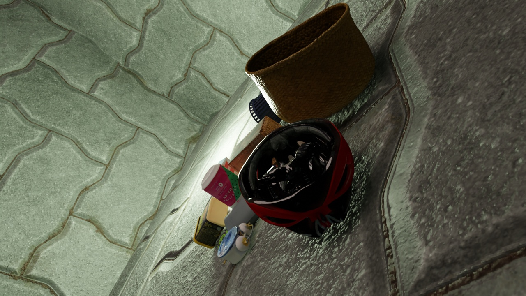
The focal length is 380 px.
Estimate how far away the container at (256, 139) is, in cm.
119.0
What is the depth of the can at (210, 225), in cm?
121.2
